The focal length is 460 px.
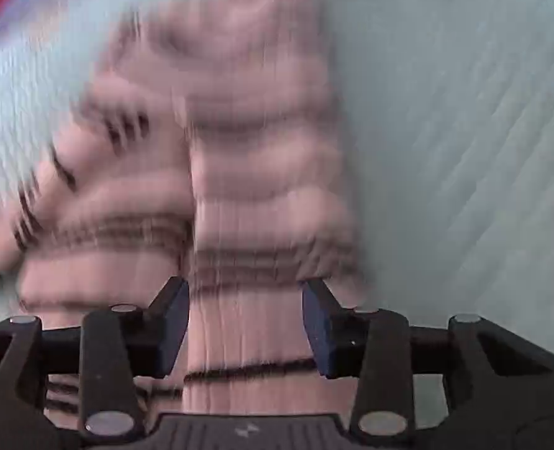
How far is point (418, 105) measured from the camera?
10.97 inches

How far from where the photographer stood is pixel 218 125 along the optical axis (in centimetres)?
28.8

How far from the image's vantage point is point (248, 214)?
223mm

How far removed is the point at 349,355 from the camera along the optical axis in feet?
0.310

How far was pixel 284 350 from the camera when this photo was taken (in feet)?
0.600

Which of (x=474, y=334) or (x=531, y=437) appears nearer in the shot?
(x=531, y=437)

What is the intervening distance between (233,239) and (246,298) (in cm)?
2.8

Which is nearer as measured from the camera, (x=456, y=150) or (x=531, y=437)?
(x=531, y=437)

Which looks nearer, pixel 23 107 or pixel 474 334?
pixel 474 334

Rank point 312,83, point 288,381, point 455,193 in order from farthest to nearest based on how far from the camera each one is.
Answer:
point 312,83, point 455,193, point 288,381

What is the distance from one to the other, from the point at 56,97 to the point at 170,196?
32.2 cm

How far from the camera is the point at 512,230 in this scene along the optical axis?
21.1cm

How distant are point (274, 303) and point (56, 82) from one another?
466 mm

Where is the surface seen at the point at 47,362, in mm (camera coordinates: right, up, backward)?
(-45, -29, -83)

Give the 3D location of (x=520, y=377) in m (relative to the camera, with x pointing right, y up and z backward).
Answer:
(0.040, -0.025, -0.066)

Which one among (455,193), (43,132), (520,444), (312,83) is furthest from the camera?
(43,132)

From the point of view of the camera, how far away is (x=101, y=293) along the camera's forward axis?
9.61 inches

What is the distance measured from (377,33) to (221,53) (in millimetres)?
123

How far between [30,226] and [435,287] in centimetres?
26.5

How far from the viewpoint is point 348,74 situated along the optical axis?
0.318 metres

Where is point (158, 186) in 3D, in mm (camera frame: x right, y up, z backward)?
(-71, 23, -274)

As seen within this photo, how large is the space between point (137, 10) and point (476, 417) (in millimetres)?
609

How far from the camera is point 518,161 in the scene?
0.753 ft
